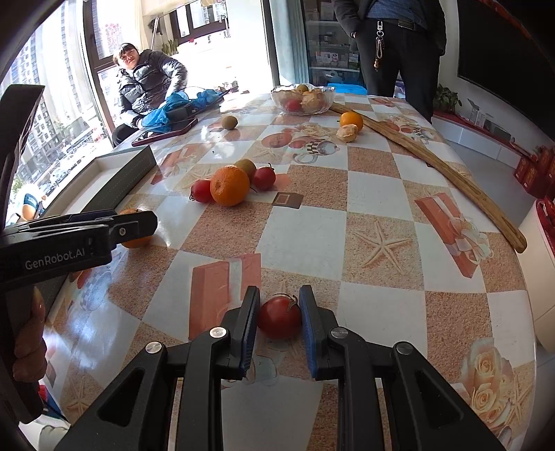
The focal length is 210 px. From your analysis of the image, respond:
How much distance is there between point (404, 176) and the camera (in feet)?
0.662

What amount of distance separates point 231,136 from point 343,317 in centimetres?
30.0

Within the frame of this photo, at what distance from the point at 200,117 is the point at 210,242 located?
1.353ft

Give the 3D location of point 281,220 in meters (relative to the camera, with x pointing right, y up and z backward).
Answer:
(0.002, 0.013, -0.173)

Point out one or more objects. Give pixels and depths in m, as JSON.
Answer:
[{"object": "red tomato", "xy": [279, 316], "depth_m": 0.103}, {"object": "checkered bench", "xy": [381, 243], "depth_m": 0.149}]

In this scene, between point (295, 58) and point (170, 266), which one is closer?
point (170, 266)

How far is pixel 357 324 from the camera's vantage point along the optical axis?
11.3 cm

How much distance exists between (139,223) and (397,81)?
1906mm

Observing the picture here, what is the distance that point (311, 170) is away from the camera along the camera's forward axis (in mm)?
217

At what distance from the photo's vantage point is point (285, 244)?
6.19 inches

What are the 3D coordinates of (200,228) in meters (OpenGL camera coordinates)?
(-0.069, 0.008, -0.177)

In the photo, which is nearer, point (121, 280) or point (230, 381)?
point (230, 381)

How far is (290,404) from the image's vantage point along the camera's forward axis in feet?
0.285

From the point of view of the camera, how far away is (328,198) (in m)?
0.186

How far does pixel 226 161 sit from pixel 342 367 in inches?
9.81

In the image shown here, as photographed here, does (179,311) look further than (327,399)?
Yes

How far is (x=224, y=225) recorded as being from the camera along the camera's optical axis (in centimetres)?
17.6

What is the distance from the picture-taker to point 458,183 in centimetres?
17.5
